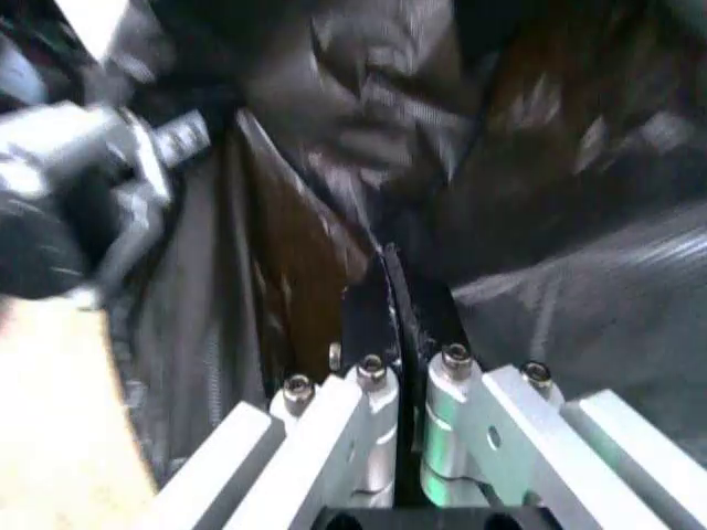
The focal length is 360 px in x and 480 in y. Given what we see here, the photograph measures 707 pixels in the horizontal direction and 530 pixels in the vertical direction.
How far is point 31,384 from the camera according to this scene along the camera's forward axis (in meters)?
0.54

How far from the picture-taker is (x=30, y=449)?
49.6 centimetres

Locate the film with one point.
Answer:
(574, 298)

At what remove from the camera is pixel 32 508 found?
46.6 cm

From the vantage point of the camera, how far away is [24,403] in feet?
1.73

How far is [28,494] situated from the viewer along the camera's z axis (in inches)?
18.63

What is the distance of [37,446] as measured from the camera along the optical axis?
49.1cm

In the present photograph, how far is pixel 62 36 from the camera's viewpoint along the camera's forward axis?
0.70 metres

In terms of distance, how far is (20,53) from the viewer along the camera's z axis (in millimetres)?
646

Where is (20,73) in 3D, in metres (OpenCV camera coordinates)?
(-0.598, -0.265, 0.651)
